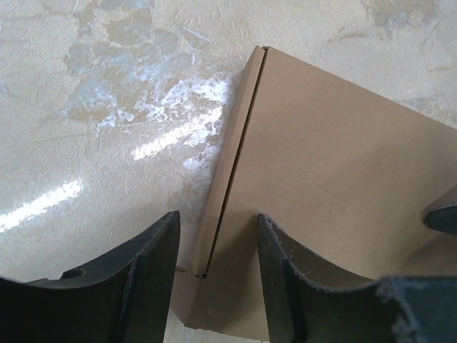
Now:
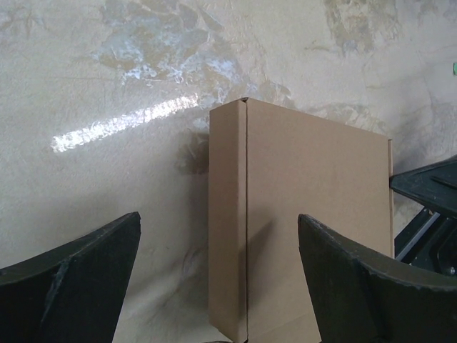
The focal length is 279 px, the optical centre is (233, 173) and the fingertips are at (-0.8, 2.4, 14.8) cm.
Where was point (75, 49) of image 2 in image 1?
[41, 110]
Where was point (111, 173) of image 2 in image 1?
[93, 236]
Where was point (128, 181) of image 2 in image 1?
[113, 243]
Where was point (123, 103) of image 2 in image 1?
[99, 157]
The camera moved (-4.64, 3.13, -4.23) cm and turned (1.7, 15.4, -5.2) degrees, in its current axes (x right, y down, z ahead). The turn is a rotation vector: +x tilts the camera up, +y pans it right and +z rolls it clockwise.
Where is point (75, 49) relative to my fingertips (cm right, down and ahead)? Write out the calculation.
Same point in image 1: (41, 110)
Lens distortion: small
Corrected for the turn = (41, 110) rotated by (-1.7, -15.4, 5.2) degrees = (-87, 77)
Parallax in x = -87 - 75 = -162 px
Pixels from centre = -87 - 233 = -320 px
Depth = (focal length × move right - pixels from centre × move ahead) / parallax = (279 × (-4.64) - (-320) × (-4.23)) / (-162) = (-1294.56 - 1353.6) / (-162) = -2648.16 / (-162) = 16.3 cm
Right of the camera = (x - centre x) × depth / focal length = (75 - 233) × 16.3 / 279 = -9.2 cm
Down from the camera = (y - centre y) × depth / focal length = (49 - 173) × 16.3 / 279 = -7.2 cm
Offset = (right, down, depth) - fingertips = (-9.2, -7.2, 16.3) - (-0.8, 2.4, 14.8) = (-8.4, -9.6, 1.5) cm
Between the fingers? no
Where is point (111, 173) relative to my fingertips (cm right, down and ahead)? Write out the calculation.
Same point in image 1: (93, 236)
Lens distortion: small
Corrected for the turn = (93, 236) rotated by (-1.7, -15.4, 5.2) degrees = (-28, 239)
Parallax in x = -28 - 111 = -139 px
Pixels from centre = -28 - 233 = -261 px
Depth = (focal length × move right - pixels from centre × move ahead) / parallax = (279 × (-4.64) - (-261) × (-4.23)) / (-139) = (-1294.56 - 1104.03) / (-139) = -2398.59 / (-139) = 17.3 cm
Right of the camera = (x - centre x) × depth / focal length = (111 - 233) × 17.3 / 279 = -7.6 cm
Down from the camera = (y - centre y) × depth / focal length = (173 - 173) × 17.3 / 279 = 0.0 cm
Offset = (right, down, depth) - fingertips = (-7.6, 0.0, 17.3) - (-0.8, 2.4, 14.8) = (-6.8, -2.4, 2.5) cm
Between the fingers? no
